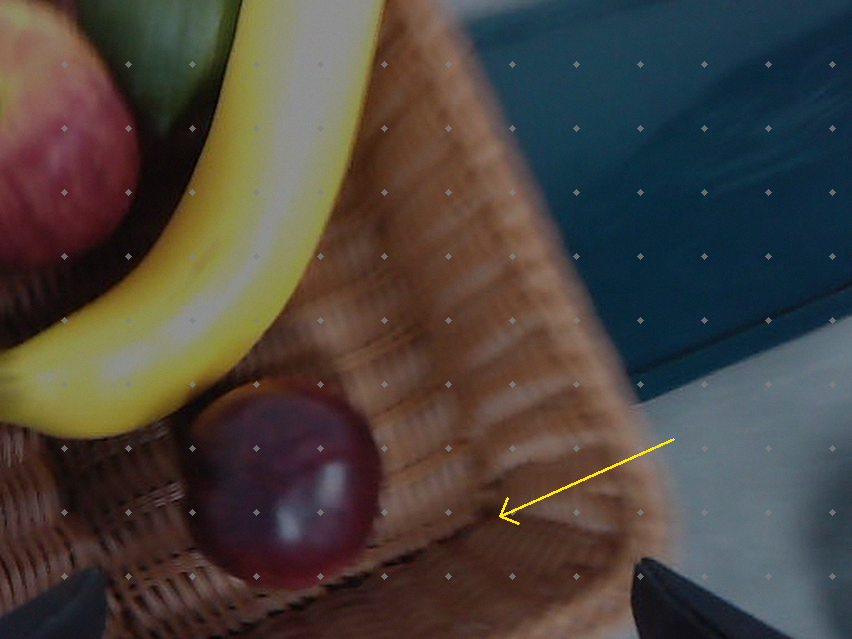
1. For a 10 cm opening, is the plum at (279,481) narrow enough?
Yes
